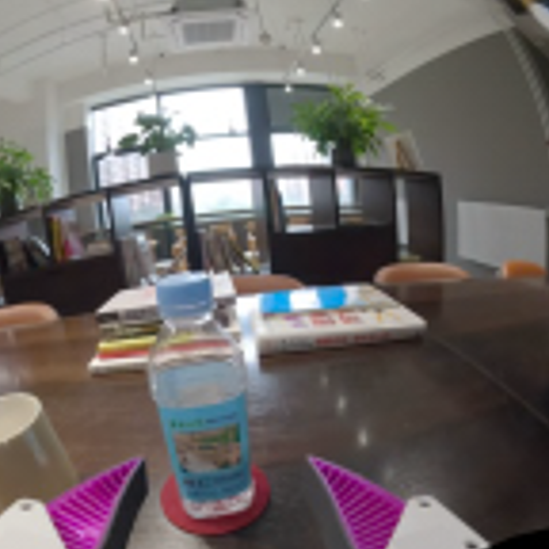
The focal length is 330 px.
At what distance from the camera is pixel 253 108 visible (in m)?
5.770

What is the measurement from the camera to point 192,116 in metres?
5.605

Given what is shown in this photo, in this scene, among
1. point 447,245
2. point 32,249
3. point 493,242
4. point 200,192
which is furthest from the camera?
point 200,192

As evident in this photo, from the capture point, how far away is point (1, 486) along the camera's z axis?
13.8cm

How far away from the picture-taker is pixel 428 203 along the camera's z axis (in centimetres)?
198.3

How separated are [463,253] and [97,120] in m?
6.493

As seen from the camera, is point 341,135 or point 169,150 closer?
point 169,150

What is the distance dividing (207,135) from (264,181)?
4.803 meters

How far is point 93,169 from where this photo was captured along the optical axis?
17.882ft

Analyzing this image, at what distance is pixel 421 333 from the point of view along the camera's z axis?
0.535m

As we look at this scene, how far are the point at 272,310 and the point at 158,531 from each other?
44.4 centimetres

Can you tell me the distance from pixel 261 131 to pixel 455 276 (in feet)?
18.399

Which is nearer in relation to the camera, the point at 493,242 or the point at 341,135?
the point at 341,135

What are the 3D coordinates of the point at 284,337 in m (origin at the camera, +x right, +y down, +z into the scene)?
(0.015, 0.092, 0.490)

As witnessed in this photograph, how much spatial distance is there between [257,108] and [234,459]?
6.497 meters

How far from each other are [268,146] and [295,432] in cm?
620.5

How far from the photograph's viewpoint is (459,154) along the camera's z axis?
3479mm

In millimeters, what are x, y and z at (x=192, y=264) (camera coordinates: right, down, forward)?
(-387, -52, 1564)

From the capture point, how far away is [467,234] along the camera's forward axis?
3.602m

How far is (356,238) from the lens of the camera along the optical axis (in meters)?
1.746

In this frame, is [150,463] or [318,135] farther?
[318,135]

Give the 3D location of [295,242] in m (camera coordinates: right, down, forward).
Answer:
(0.106, -0.162, 1.638)

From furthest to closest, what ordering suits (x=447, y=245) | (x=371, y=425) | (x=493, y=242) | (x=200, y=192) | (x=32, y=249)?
(x=200, y=192) > (x=447, y=245) > (x=493, y=242) > (x=32, y=249) > (x=371, y=425)
